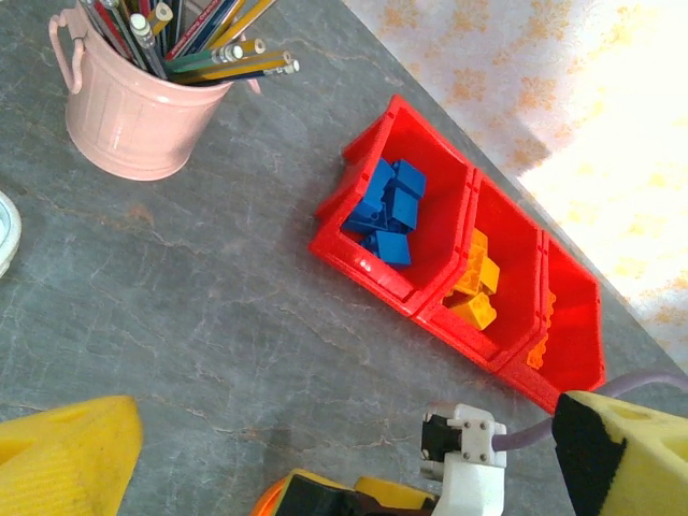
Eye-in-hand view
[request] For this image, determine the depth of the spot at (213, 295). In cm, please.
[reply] about 32.5 centimetres
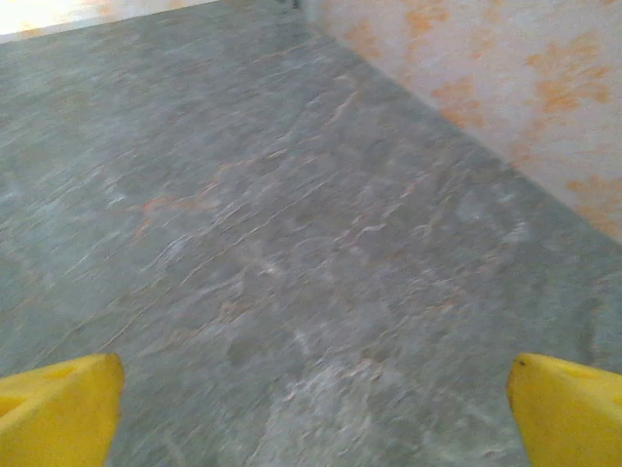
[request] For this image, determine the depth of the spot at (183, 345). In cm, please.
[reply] about 16.4 centimetres
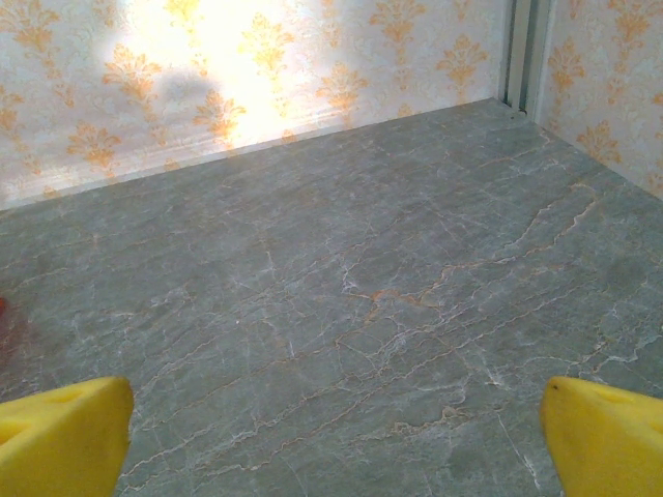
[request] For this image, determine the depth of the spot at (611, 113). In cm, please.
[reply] about 35.7 centimetres
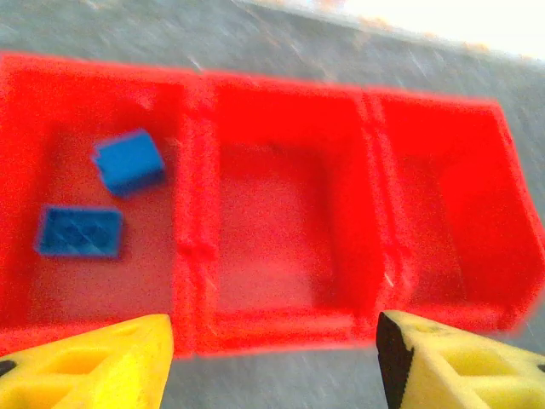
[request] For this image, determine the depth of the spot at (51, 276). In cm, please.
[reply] about 23.1 centimetres
